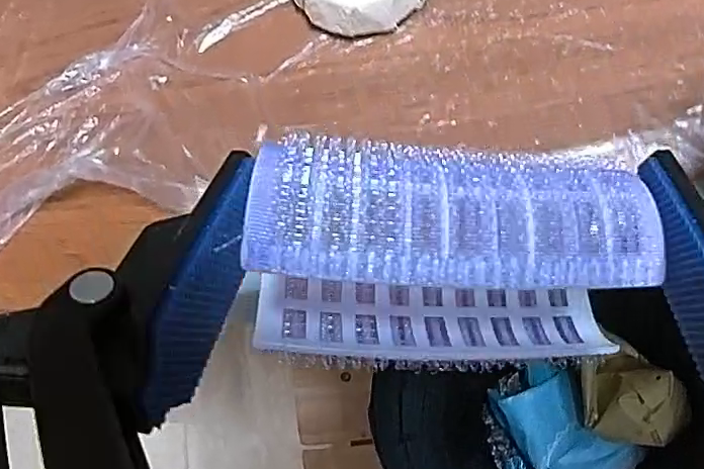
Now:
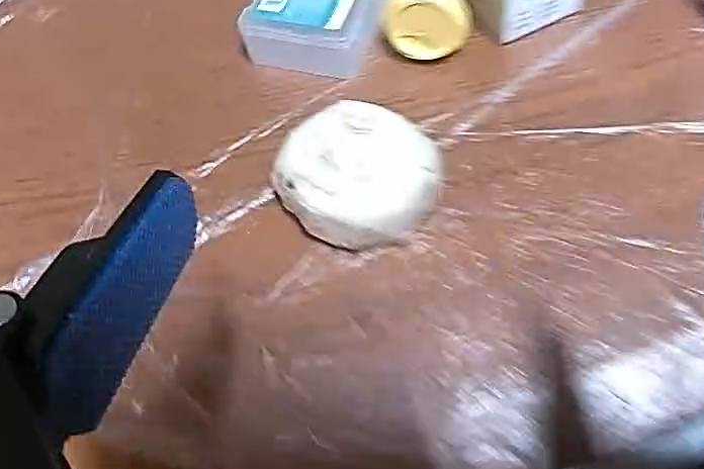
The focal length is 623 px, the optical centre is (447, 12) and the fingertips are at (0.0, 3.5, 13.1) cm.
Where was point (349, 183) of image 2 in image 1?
out of view
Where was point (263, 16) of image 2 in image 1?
out of view
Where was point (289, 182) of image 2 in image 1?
out of view
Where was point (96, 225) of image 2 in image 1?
[139, 28]
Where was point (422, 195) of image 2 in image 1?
out of view
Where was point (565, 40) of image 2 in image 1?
out of view
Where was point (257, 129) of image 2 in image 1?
out of view
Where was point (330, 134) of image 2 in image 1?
out of view
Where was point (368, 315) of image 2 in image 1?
[352, 91]
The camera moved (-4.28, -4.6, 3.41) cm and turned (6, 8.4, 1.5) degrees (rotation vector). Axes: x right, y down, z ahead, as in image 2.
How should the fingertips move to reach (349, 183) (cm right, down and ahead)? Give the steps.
In image 1: out of view, so can't triangulate
Depth ≈ 20.0 cm
Right of the camera ≈ -3.2 cm
Down from the camera ≈ 5.7 cm
From the fingertips = (right, down, depth) - fingertips = (-3.2, 5.7, 20.0) - (0.0, 3.5, 13.1) = (-3.2, 2.2, 6.9) cm
Between the fingers? no
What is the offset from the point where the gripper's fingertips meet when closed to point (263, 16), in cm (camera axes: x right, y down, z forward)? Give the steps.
In image 1: out of view, so can't triangulate
Depth ≈ 26.4 cm
Right of the camera ≈ -8.0 cm
Down from the camera ≈ 0.2 cm
From the fingertips = (right, down, depth) - fingertips = (-8.0, 0.2, 26.4) - (0.0, 3.5, 13.1) = (-8.0, -3.3, 13.3) cm
Between the fingers? no
